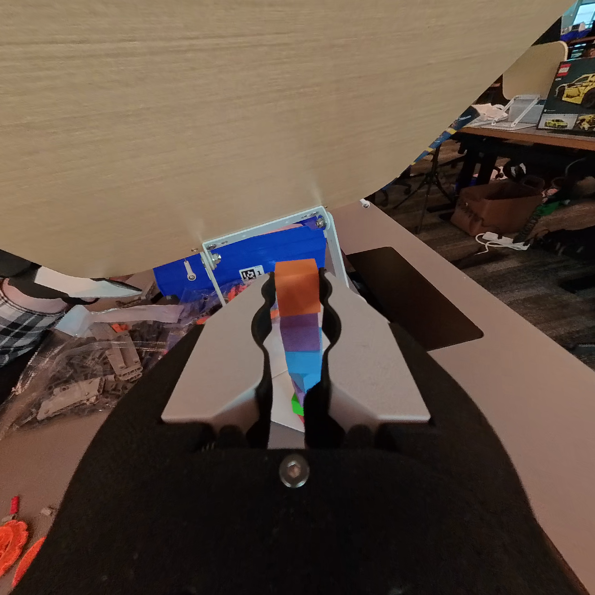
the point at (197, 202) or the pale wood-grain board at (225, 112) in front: pale wood-grain board at (225, 112)
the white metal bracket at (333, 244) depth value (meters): 0.299
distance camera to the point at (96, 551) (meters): 0.040
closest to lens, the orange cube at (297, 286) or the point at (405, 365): point at (405, 365)
